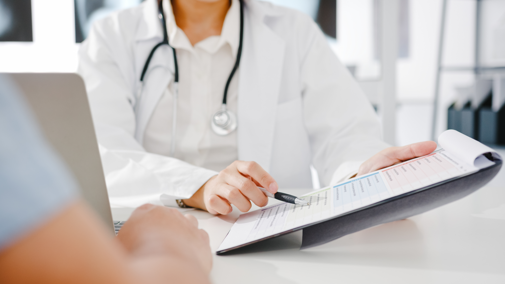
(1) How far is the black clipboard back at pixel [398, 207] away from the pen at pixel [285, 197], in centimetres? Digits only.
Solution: 15.0
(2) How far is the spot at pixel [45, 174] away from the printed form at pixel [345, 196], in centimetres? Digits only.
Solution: 30.8
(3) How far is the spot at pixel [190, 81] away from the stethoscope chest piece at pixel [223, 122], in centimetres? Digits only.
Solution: 12.2
